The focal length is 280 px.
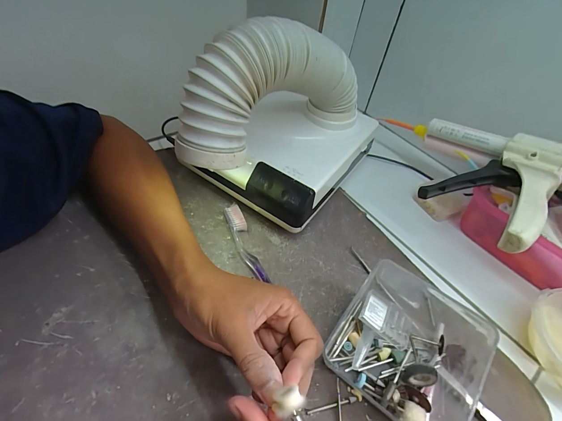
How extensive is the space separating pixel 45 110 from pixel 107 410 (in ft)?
0.901

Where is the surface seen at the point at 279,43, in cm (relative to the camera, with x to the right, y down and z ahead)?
(-0.1, -13.6, 23.0)

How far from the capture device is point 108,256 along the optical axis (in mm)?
293

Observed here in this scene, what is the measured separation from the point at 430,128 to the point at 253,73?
264mm

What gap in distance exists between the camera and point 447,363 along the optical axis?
0.243 metres

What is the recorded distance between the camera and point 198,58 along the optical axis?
22.1 cm

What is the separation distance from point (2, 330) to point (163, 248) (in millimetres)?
149

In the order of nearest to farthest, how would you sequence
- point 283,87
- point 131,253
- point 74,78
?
point 283,87
point 131,253
point 74,78

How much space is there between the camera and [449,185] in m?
0.310

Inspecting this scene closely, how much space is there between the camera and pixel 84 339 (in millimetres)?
243

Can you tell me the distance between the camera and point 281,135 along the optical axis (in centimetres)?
34.0

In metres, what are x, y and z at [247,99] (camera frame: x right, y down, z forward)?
(-0.027, -0.091, 0.231)

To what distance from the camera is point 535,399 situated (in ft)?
0.809

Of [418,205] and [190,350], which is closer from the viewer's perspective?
[190,350]

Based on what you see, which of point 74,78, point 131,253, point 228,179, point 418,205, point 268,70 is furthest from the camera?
point 74,78

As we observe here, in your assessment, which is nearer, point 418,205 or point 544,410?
point 544,410

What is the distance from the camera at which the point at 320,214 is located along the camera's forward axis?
0.360 metres

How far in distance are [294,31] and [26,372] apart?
360mm

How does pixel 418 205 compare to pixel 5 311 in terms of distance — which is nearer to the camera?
pixel 5 311

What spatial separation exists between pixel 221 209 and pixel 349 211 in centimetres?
16.5

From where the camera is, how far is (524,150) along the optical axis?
0.304 meters

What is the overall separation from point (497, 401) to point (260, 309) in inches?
8.60

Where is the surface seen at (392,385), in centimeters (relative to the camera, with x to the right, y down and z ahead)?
(8.8, 13.9, 22.4)
